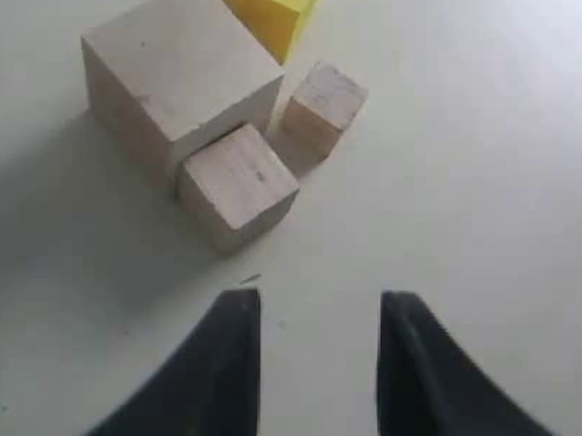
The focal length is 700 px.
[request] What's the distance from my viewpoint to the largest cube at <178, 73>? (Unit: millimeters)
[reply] 384 mm
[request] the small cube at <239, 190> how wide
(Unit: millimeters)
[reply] 61 mm
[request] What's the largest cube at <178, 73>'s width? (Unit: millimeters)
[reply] 103 mm
